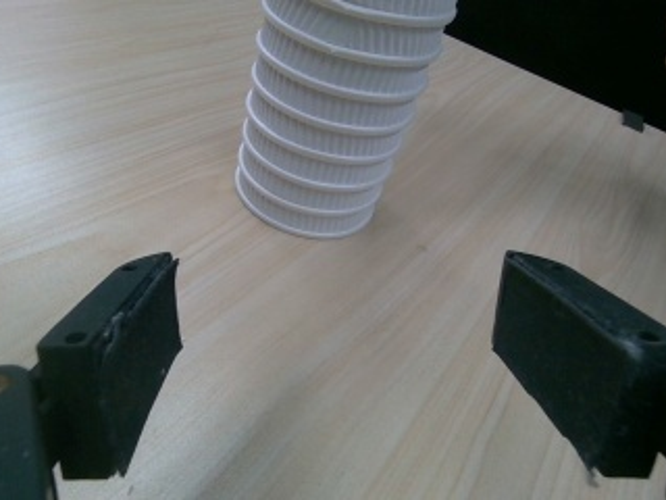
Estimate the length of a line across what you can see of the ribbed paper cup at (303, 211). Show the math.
Real span ≈ 6.4 cm
Endpoints: (240, 193), (360, 228)
Span in the image = √((360 - 240)² + (228 - 193)²) = 125 px
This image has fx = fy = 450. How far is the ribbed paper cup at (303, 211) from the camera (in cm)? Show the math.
Distance from the camera = focal length × real span / span in the image = 450 × 6.4 / 125 = 23.0 cm
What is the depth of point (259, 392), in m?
0.16
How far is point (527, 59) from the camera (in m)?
0.56
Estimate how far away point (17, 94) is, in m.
0.27
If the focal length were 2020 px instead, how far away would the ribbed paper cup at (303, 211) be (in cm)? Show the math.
Distance from the camera = focal length × real span / span in the image = 2020 × 6.4 / 125 = 103.4 cm
